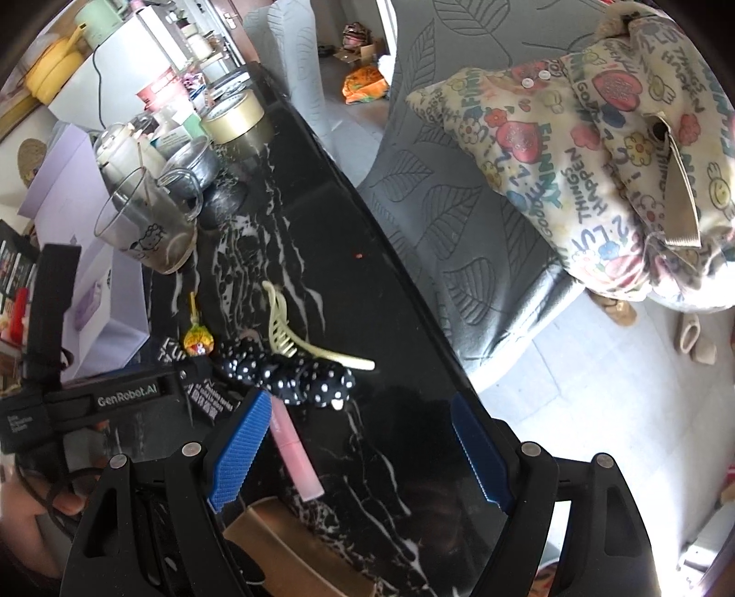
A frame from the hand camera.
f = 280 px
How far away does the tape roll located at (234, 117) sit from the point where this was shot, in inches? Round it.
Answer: 13in
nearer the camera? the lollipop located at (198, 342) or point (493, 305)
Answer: the lollipop located at (198, 342)
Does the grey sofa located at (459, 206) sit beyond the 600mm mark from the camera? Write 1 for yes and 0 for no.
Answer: 0
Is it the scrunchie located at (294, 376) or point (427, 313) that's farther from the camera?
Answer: point (427, 313)
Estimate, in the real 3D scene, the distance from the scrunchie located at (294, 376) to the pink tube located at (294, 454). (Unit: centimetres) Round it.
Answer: 6cm
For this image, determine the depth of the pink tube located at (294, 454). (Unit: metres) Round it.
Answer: 0.17m
